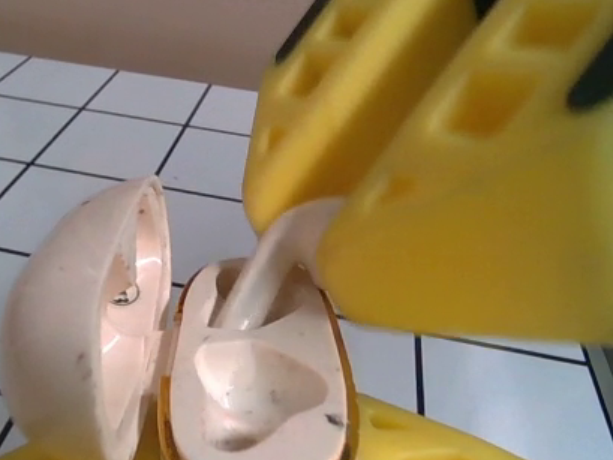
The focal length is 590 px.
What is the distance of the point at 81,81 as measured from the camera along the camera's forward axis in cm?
57.1

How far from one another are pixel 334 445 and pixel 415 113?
0.143ft

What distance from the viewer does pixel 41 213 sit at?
403 millimetres

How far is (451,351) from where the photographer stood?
0.359 meters

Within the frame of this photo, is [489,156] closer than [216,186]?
Yes

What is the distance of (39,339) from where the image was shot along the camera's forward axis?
53mm

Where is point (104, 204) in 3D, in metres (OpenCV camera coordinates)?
(-0.026, -0.003, 0.074)

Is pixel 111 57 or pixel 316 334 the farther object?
pixel 111 57

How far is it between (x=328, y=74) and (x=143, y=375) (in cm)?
5.8

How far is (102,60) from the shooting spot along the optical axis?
0.660 metres

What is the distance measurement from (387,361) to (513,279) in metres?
0.279

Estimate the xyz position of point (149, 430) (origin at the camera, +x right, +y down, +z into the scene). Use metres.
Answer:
(-0.019, 0.024, 0.069)

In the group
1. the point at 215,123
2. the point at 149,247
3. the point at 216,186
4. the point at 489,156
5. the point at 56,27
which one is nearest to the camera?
the point at 489,156

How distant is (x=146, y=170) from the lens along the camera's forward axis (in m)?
0.462

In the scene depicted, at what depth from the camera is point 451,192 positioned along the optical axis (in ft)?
0.229

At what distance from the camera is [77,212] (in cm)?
7.3
